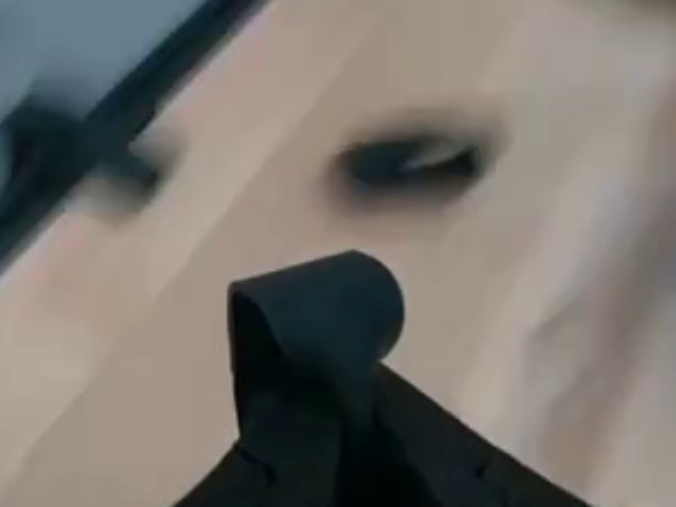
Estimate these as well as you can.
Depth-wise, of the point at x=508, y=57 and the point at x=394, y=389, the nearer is the point at x=394, y=389.
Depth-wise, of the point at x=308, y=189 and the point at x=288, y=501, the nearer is the point at x=288, y=501.
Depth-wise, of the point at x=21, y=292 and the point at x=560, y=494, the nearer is the point at x=560, y=494.
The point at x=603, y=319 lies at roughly twenty-three centimetres from the camera.
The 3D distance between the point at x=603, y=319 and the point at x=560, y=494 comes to eighteen centimetres.
